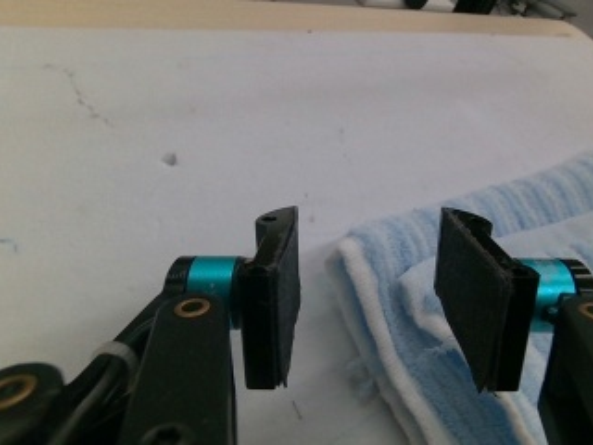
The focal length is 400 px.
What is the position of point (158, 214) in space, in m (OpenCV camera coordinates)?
(-0.047, -0.003, 0.144)

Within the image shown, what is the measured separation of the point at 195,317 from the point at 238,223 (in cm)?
8.3

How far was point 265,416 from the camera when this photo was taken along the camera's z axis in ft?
0.366

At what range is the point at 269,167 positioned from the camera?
172 millimetres

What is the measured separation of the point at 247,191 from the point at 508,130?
0.619 feet

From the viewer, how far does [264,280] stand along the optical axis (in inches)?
2.83

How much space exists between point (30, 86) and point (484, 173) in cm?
21.5

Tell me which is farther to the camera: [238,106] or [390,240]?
[238,106]

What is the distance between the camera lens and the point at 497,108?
26.8cm

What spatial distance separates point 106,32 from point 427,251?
7.19 inches

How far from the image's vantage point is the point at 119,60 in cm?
19.1

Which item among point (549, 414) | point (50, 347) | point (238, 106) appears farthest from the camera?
point (238, 106)

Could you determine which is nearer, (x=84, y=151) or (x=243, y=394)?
(x=243, y=394)

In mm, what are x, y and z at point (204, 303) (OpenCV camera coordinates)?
(-16, 14, 72)

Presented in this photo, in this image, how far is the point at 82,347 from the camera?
4.40 inches

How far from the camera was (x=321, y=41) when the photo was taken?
256 millimetres

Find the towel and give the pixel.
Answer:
(530, 230)

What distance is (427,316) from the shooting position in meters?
0.113
